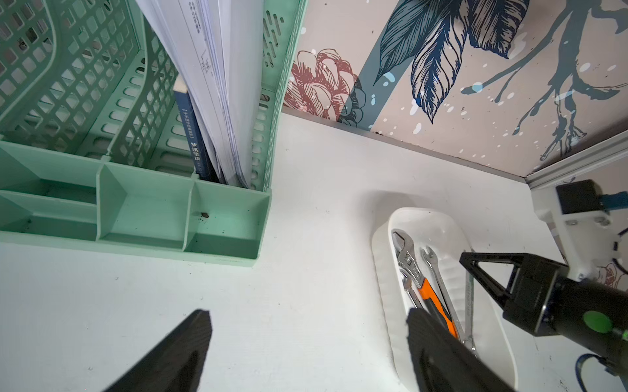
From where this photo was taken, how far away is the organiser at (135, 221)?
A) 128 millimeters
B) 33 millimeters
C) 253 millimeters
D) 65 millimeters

C

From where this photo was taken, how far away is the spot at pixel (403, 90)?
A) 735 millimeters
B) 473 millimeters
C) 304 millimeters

B

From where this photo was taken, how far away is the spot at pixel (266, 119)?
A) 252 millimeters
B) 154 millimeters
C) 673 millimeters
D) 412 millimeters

D

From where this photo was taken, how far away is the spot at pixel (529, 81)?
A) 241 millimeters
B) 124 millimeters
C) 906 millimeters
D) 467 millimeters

D

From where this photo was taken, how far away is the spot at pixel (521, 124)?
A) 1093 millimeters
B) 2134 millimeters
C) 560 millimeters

C

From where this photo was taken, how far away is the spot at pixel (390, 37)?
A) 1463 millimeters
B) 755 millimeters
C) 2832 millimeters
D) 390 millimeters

D

